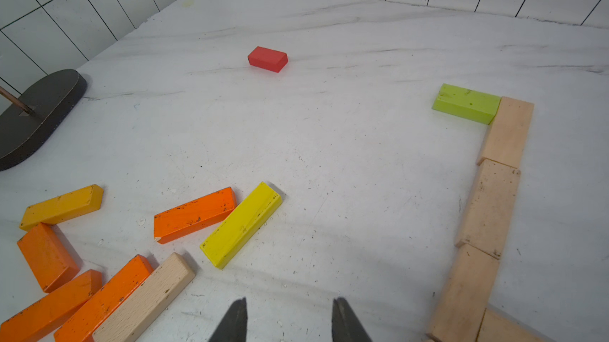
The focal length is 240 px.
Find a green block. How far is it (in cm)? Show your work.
Pixel: (467, 103)
Edge pixels: (462, 118), (470, 89)
Apparent size = √((470 − 462)² + (118 − 89)²) = 30 px
Actual size ≈ 3.2 cm
Depth = focal length × actual size ÷ apparent size = 240 × 3.2 ÷ 30 = 25.6 cm
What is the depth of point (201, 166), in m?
0.306
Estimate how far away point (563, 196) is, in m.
0.214
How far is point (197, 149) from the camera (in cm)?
32.2
